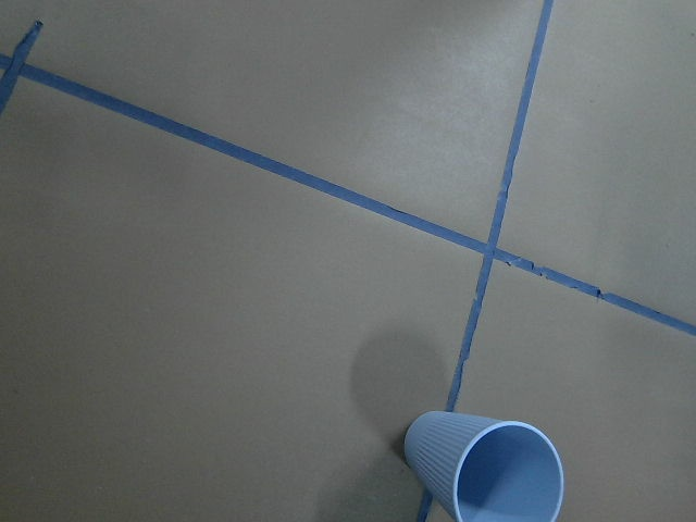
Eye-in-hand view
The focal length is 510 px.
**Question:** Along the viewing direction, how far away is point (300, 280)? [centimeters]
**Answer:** 40.3

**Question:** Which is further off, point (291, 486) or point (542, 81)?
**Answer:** point (542, 81)

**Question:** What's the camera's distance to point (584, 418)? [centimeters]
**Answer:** 47.6

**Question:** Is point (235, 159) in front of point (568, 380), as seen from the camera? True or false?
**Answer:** True

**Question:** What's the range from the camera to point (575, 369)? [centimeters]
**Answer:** 47.7

